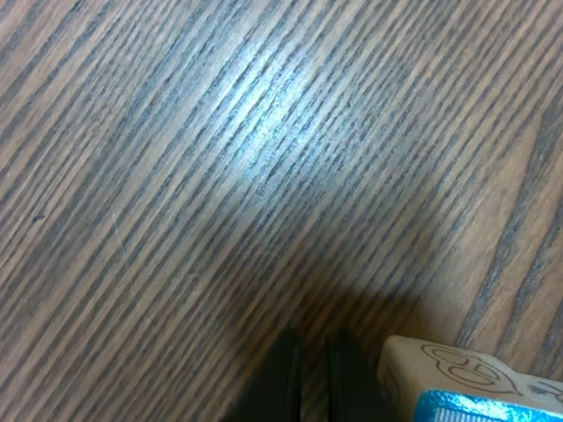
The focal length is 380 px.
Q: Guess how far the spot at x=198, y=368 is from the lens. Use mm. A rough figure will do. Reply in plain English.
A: That's 100 millimetres.
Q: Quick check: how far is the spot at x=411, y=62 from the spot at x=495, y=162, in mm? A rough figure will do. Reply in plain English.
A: About 34 millimetres.
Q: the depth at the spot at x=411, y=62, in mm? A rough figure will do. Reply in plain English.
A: 96 millimetres.
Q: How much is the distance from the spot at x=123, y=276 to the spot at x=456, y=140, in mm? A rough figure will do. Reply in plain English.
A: The distance is about 93 millimetres.
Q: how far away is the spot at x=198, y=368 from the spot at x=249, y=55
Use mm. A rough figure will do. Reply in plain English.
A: Around 82 millimetres.
